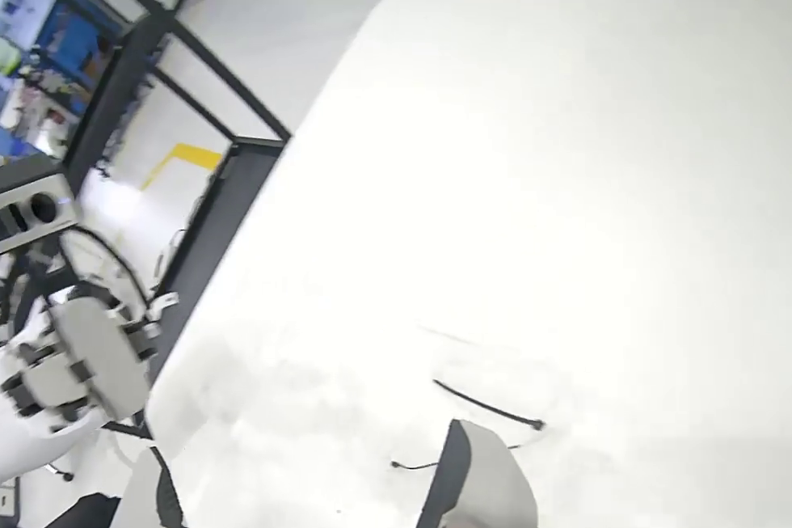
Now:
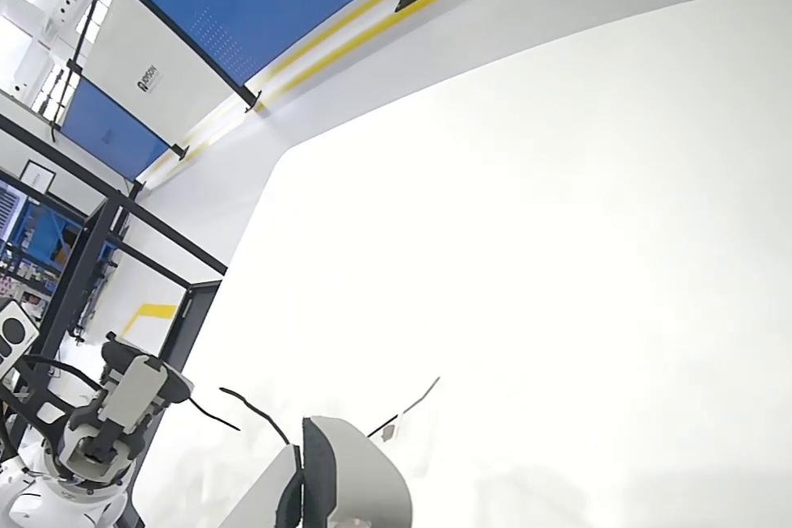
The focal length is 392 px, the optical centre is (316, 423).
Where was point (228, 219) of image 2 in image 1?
[288, 52]
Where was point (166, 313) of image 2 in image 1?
[205, 161]
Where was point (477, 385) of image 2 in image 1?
[608, 453]
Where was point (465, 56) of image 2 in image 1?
out of view
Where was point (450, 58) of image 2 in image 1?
out of view
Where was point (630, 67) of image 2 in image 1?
out of view
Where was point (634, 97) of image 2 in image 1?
out of view
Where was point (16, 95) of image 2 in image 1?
out of view
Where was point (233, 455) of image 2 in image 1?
[264, 406]
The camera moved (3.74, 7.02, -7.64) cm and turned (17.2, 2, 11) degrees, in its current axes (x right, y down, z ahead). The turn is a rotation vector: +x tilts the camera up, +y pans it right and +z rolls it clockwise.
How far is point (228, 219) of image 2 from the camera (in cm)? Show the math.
Match in image 1: (288, 52)
Lens distortion: too large to triangulate
Estimated depth ≈ 231.1 cm
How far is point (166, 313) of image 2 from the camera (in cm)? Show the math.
Match in image 1: (205, 161)
Lens distortion: too large to triangulate
Estimated depth ≈ 252.8 cm
